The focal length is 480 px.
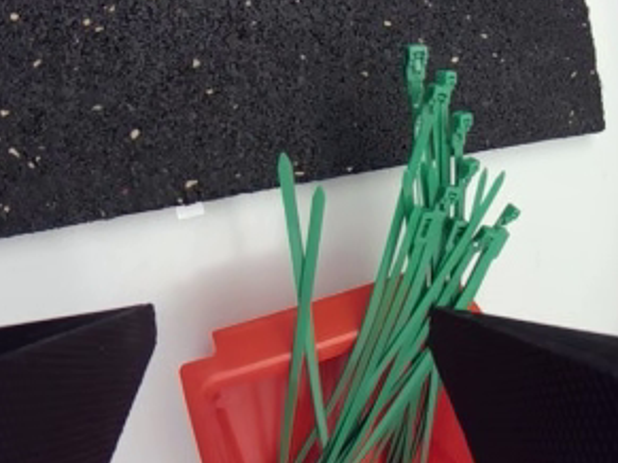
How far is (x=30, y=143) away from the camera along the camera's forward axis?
0.209 metres

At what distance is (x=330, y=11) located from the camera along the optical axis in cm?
24.3

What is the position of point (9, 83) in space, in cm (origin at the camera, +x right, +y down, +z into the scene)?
(-15.0, -7.1, 20.0)

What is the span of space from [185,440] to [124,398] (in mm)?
203

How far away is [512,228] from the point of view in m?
0.322

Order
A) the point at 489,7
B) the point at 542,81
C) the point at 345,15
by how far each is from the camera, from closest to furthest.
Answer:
the point at 345,15 < the point at 489,7 < the point at 542,81

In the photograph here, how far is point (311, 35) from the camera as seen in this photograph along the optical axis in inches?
9.56

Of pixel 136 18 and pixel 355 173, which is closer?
pixel 136 18

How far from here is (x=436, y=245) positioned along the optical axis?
0.209 metres

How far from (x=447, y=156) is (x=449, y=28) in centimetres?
11.9

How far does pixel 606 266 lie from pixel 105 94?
40.7 cm

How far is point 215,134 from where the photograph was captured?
238 mm

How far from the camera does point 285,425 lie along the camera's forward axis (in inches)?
9.32

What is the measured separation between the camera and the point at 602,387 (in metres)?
0.058

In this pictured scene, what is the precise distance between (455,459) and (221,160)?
224mm

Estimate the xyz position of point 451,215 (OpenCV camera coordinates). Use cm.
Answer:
(6.2, -0.6, 20.6)

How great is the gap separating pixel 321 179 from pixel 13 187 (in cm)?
16.3

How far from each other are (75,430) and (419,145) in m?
0.157

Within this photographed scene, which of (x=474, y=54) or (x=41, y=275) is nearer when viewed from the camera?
(x=41, y=275)

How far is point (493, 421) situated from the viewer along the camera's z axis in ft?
0.294

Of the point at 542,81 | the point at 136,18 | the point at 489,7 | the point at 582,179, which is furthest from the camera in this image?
the point at 582,179

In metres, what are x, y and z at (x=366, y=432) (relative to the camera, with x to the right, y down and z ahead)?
(0.032, 0.113, 0.255)

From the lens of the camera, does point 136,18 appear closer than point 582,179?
Yes
